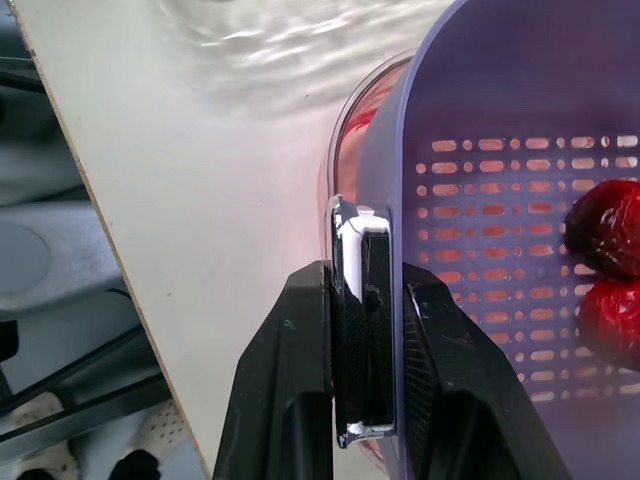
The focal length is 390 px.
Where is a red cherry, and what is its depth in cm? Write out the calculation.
Position in the image: (603, 220)
Opposite edges: (602, 182), (602, 272)
Size in pixels = 272 − 182 = 90 px
True size ≈ 3.6 cm
Distance from the camera = focal length × true size ÷ size in pixels = 390 × 3.6 ÷ 90 = 15.6 cm
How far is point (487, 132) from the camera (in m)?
0.148
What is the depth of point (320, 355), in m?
0.062
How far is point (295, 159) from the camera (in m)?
0.194
